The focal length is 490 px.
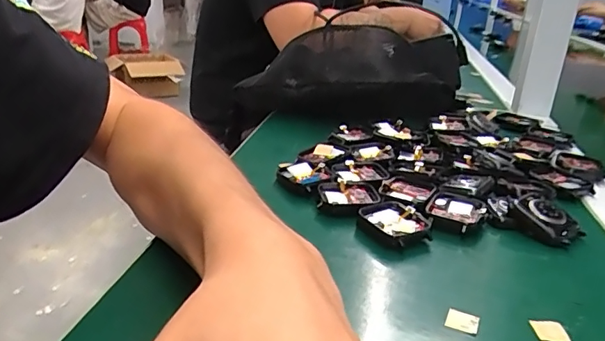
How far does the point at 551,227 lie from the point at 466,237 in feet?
0.190

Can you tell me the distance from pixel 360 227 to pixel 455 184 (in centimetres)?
9.5

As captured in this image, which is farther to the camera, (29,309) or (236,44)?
(29,309)

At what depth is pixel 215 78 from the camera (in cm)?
114.3

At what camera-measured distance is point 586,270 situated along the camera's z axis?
0.298 meters

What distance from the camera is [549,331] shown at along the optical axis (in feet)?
0.798

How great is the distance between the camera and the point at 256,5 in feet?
3.293

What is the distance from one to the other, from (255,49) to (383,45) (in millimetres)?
443

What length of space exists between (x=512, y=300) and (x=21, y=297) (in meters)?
1.477

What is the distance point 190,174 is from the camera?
26.5 cm

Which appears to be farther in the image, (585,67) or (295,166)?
(585,67)

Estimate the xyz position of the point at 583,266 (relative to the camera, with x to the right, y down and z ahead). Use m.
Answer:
(0.173, 0.059, 0.303)

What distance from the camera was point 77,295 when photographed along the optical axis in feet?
4.619

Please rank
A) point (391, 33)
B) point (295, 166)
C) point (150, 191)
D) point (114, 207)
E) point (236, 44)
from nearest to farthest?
point (150, 191) → point (295, 166) → point (391, 33) → point (236, 44) → point (114, 207)

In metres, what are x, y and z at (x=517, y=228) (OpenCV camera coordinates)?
(0.148, 0.040, 0.339)

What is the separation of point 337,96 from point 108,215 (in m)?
1.467

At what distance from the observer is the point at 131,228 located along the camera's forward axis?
5.843 feet

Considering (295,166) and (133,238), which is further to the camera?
(133,238)

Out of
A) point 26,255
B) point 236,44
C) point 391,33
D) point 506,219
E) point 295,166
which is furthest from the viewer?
point 26,255

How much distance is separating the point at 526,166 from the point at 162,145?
12.38 inches

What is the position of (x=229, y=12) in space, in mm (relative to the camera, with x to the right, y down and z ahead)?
(-159, -346, 1078)

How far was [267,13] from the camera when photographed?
95.9 cm

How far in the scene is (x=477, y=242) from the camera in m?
0.324
